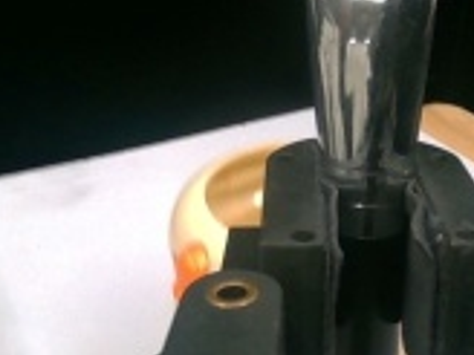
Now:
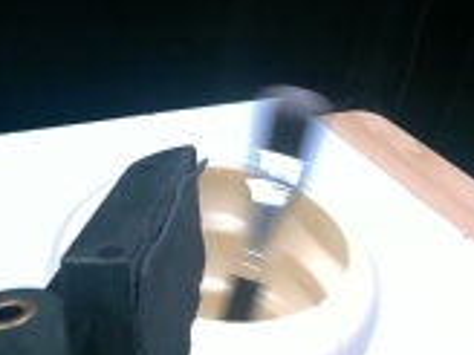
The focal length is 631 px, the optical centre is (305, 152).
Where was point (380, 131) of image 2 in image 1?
[456, 120]
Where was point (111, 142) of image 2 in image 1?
[209, 150]
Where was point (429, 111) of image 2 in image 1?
out of view
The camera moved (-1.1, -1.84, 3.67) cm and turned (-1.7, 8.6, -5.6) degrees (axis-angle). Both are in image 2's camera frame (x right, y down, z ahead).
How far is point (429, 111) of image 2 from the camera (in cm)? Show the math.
Match in image 1: out of view, so can't triangulate
Estimated depth ≈ 147.1 cm
